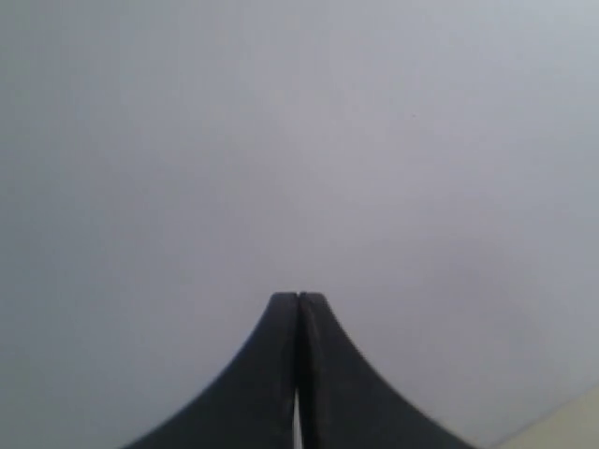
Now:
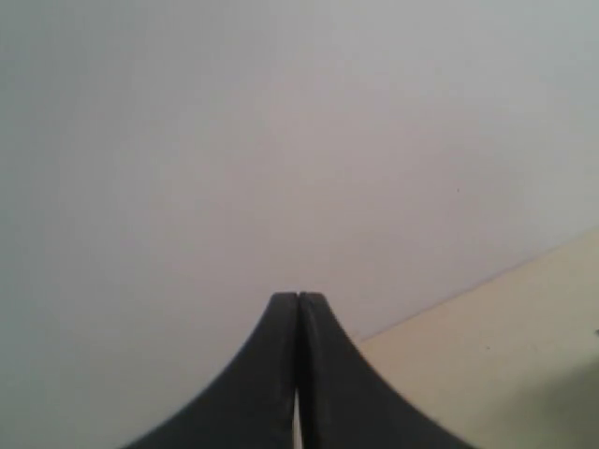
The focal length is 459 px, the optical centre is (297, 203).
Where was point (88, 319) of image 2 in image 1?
out of view
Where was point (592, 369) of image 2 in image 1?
out of view
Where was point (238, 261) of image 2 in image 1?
hidden
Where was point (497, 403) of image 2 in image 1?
out of view
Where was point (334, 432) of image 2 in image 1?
on the gripper
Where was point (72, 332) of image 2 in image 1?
out of view
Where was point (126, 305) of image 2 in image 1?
out of view
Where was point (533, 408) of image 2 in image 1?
out of view
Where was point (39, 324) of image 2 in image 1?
out of view
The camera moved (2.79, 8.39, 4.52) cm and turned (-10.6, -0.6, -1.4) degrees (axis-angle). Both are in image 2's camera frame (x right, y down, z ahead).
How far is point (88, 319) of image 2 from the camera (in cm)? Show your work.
In image 1: out of view, so can't triangulate
Estimated depth ≈ 63.0 cm
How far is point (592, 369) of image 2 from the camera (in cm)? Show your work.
In image 1: out of view, so can't triangulate
Estimated depth ≈ 49.9 cm
